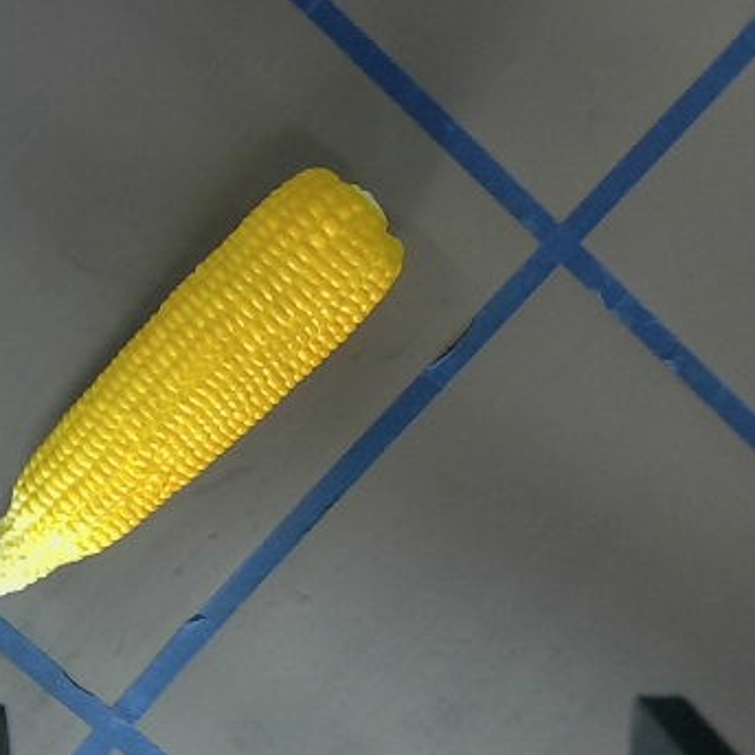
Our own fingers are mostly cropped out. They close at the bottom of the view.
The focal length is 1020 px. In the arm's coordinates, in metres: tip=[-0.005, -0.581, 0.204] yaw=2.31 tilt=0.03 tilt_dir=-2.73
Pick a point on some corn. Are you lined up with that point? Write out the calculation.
Corn: at (310, 262)
Where the gripper would land: (262, 470)
Error right in the image ≈ 0.014 m
Error up in the image ≈ 0.075 m
Image right, in the arm's axes = (cos(yaw), sin(yaw)) = (cos(2.31), sin(2.31)) = (-0.674, 0.739)
Image up, in the arm's axes = (-sin(yaw), cos(yaw)) = (-0.739, -0.674)
Move = error right * image right + error up * image up = 0.014 * (-0.674, 0.739) + 0.075 * (-0.739, -0.674) = (-0.065, -0.040) m
Target = tip + move = (-0.005, -0.581) + (-0.065, -0.040) = (-0.070, -0.621) m
Distance to move = sqrt((-0.065)^2 + (-0.040)^2) = 0.076 m
Lined up (within 0.02 m)? 0.076 >= 0.02, so no
